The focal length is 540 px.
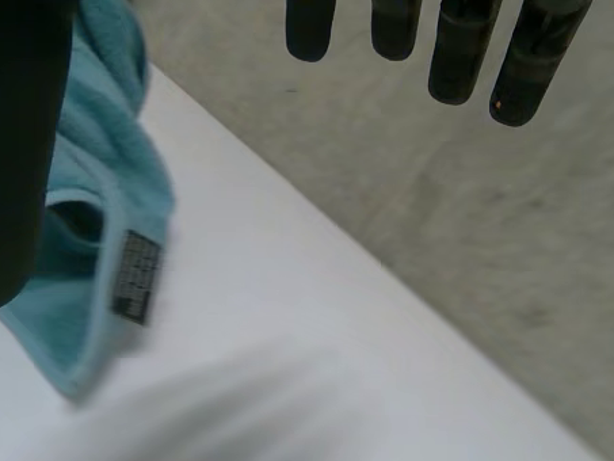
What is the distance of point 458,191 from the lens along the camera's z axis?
62.8 cm

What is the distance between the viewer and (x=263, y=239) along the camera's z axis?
0.581 meters

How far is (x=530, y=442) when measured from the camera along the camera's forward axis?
51.6 centimetres

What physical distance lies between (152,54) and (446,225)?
0.548 m

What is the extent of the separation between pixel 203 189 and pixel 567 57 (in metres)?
0.411

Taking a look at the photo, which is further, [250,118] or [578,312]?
[250,118]

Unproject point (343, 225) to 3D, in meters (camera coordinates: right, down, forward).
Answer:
(0.047, -0.006, 0.703)

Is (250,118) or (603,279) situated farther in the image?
(250,118)

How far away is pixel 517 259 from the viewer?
599 millimetres

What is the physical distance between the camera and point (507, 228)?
0.602 meters

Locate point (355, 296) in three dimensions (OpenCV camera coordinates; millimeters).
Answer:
(53, 72, 584)

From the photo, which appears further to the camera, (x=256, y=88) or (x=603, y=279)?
(x=256, y=88)

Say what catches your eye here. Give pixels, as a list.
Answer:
- small label (136, 274)

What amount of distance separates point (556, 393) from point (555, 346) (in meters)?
0.052

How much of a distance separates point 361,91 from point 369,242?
0.628 feet

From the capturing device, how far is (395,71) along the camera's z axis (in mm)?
660

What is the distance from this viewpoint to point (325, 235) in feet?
2.193

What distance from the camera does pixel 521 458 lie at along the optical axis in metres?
0.482
